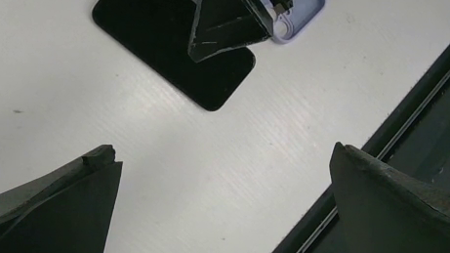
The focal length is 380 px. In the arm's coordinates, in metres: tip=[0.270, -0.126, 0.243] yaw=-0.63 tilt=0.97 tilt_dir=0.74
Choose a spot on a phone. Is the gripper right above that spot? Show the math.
Phone: pixel (159, 25)
Where the gripper would land: (166, 139)
Offset right in the image ≈ -0.008 m
Offset up in the image ≈ 0.106 m
Image right, in the arm's axes = (cos(yaw), sin(yaw)) = (cos(-0.63), sin(-0.63)) = (0.808, -0.589)
Image up, in the arm's axes = (-sin(yaw), cos(yaw)) = (0.589, 0.808)
Move = offset right × image right + offset up × image up = -0.008 × (0.808, -0.589) + 0.106 × (0.589, 0.808) = (0.056, 0.090) m
Goal = tip + move = (0.270, -0.126) + (0.056, 0.090) = (0.326, -0.036) m
Distance to move = √(0.056² + 0.090²) = 0.106 m
Lined up (within 0.02 m)? 0.106 ≥ 0.02, so no
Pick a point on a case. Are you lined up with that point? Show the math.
Case: pixel (304, 6)
Where the gripper would land: (166, 139)
Offset right in the image ≈ 0.141 m
Offset up in the image ≈ 0.139 m
Image right, in the arm's axes = (cos(yaw), sin(yaw)) = (cos(-0.63), sin(-0.63)) = (0.808, -0.589)
Image up, in the arm's axes = (-sin(yaw), cos(yaw)) = (0.589, 0.808)
Move = offset right × image right + offset up × image up = 0.141 × (0.808, -0.589) + 0.139 × (0.589, 0.808) = (0.196, 0.029) m
Goal = tip + move = (0.270, -0.126) + (0.196, 0.029) = (0.466, -0.097) m
Distance to move = √(0.196² + 0.029²) = 0.198 m
Lined up (within 0.02 m)? 0.198 ≥ 0.02, so no
